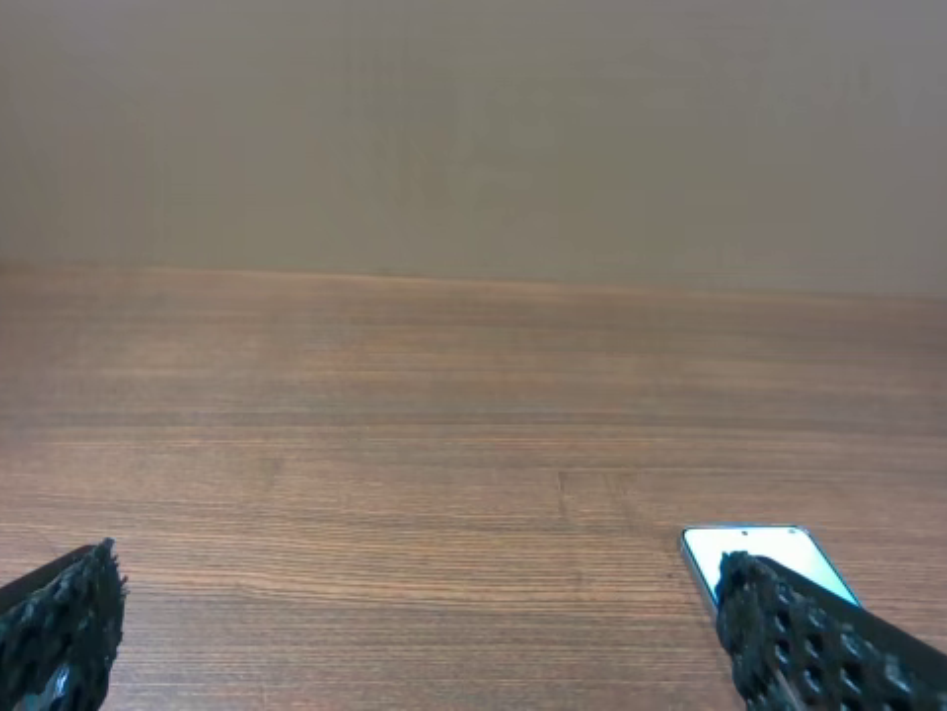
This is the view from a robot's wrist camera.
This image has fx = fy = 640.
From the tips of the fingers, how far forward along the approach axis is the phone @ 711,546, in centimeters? Close to 18.1 cm.
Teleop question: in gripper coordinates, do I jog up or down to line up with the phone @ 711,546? Go down.
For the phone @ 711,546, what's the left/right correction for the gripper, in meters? Something like 0.143 m right.
